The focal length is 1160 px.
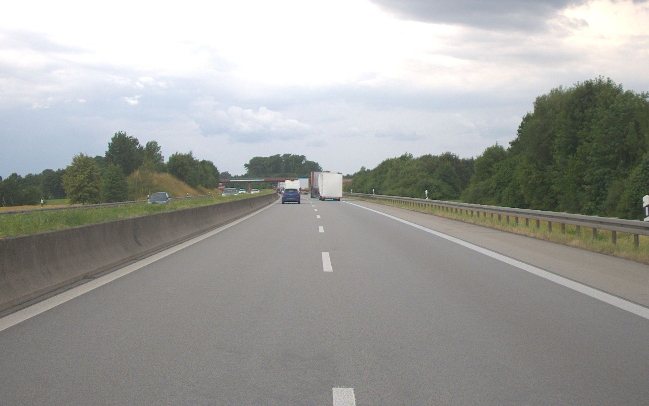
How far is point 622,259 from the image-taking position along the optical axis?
24.0 metres

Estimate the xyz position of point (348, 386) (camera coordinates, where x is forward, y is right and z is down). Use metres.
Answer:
(8.87, 0.20, 1.42)

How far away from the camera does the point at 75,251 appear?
1824 centimetres

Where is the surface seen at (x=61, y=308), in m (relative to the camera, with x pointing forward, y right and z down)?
(14.29, -3.22, 1.34)

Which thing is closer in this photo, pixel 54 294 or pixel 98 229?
pixel 54 294

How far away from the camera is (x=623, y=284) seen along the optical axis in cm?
1796

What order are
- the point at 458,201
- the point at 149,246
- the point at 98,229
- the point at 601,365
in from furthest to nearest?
the point at 458,201 > the point at 149,246 > the point at 98,229 > the point at 601,365

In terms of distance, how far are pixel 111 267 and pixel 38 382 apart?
11190 mm

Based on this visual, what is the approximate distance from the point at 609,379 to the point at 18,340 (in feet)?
18.8

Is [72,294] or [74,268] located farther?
[74,268]

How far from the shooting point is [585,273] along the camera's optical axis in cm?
1988

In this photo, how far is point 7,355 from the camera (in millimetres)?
10361

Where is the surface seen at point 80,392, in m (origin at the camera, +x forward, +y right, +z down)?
(8.50, -1.77, 1.41)

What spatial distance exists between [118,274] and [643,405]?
496 inches

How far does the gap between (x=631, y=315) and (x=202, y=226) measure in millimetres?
23375

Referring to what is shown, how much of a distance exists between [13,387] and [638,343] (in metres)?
5.96

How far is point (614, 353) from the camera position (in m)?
10.6

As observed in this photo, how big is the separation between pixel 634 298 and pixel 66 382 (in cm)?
931

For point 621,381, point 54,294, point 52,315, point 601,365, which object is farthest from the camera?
point 54,294

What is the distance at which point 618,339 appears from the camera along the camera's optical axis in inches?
456

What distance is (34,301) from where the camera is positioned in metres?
14.9

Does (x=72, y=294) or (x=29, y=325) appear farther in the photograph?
(x=72, y=294)

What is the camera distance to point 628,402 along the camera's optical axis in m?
8.22
